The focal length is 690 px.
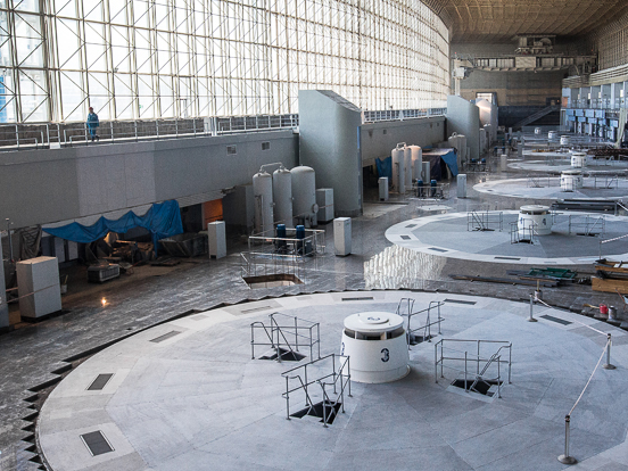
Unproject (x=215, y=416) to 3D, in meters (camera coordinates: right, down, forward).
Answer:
(-1.70, 3.15, 12.29)

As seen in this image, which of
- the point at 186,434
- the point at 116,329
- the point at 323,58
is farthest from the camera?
the point at 323,58

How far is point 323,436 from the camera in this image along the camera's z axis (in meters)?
11.3

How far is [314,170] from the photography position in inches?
1358

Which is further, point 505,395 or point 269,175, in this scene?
point 269,175

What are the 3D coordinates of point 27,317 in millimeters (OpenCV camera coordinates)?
(-7517, 2152, 18705)

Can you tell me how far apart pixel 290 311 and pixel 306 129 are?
17575mm

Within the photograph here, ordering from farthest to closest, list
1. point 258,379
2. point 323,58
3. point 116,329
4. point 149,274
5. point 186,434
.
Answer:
point 323,58, point 149,274, point 116,329, point 258,379, point 186,434

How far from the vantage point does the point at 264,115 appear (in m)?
35.9

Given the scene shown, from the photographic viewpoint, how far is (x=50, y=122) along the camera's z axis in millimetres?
25346

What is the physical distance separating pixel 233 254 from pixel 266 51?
1776 centimetres

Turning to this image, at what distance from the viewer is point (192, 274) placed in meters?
23.4

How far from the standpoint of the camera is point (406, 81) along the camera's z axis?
2694 inches

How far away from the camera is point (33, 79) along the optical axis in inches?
1027

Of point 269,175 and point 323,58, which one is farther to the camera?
point 323,58

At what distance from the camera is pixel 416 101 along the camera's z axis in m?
73.3

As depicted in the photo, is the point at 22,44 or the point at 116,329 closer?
the point at 116,329

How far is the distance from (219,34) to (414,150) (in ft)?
49.7

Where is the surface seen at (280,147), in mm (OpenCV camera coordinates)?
(-1606, -4290, 33398)

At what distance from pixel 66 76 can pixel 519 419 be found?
75.5 ft

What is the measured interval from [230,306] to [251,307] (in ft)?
2.13

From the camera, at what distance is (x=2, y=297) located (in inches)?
698

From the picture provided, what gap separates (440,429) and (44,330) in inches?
432
